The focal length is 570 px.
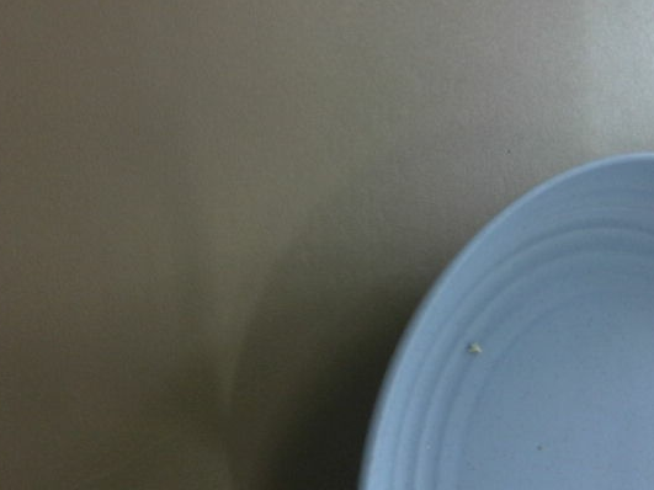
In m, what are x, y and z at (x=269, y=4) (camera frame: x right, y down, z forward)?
(-0.020, -0.082, 0.194)

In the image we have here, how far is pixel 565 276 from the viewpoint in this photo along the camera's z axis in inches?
7.95

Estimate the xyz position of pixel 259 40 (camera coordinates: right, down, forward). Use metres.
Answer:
(-0.023, -0.069, 0.192)

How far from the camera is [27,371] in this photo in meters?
0.159

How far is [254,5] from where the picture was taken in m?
0.192

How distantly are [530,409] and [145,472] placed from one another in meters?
0.129

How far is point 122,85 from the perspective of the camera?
0.572ft

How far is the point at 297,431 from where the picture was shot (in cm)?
18.5

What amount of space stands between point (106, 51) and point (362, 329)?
0.121 meters

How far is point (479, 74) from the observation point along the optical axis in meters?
0.223

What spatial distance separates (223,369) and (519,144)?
142 mm

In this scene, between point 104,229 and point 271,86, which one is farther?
point 271,86

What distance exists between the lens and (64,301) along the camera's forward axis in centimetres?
16.4

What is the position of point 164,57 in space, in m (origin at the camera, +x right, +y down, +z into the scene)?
(-0.051, -0.059, 0.180)

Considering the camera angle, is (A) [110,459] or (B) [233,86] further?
(B) [233,86]

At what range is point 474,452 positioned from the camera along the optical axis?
0.193 metres

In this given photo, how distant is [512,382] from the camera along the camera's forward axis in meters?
0.199

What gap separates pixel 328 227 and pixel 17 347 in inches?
3.94

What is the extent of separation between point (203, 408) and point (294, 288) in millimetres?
47

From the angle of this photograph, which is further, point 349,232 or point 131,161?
point 349,232

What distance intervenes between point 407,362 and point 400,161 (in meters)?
0.074
